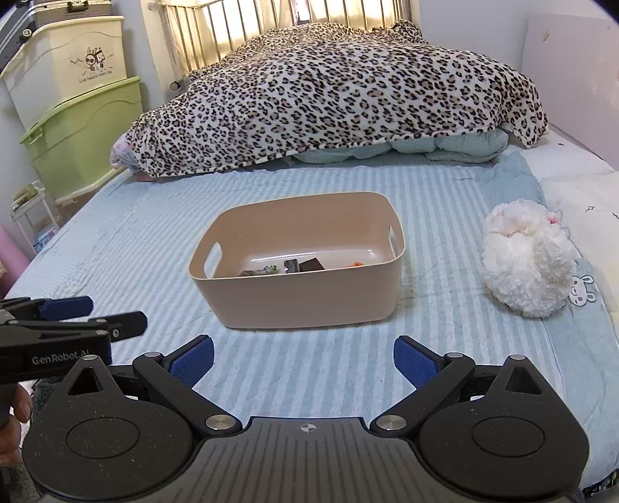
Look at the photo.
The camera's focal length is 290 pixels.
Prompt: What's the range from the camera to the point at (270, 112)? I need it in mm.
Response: ~721 mm

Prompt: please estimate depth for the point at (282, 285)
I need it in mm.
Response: ~337 mm

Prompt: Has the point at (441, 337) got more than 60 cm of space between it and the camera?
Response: no

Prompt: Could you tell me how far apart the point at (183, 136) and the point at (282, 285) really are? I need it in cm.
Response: ~78.1 cm

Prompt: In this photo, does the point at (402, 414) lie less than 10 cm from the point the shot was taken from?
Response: yes

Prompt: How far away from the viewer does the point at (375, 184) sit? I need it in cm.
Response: ~69.1 cm

